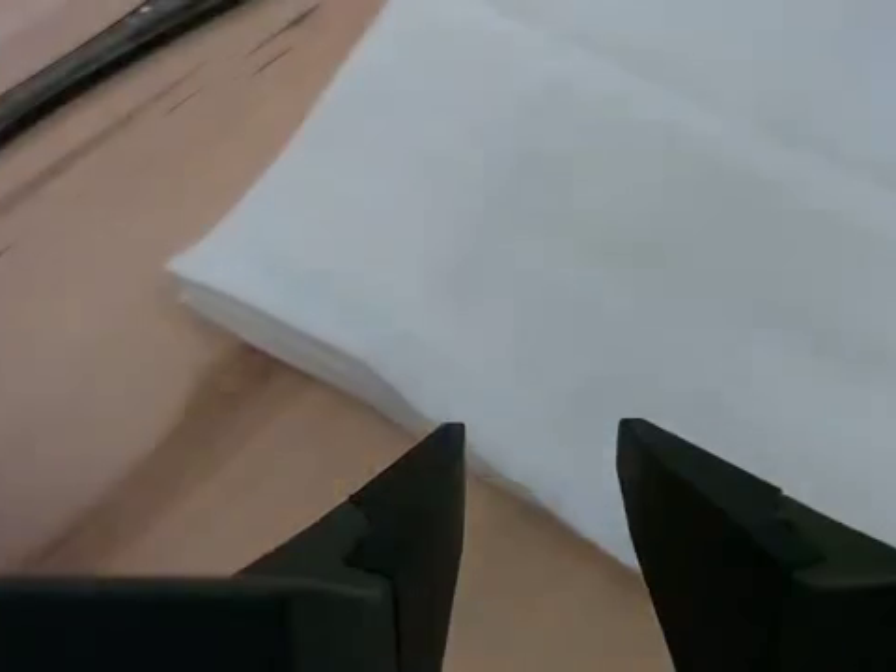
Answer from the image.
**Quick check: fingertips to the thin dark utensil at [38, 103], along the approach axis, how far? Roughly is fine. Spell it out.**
eight centimetres

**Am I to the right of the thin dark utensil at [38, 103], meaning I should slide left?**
yep

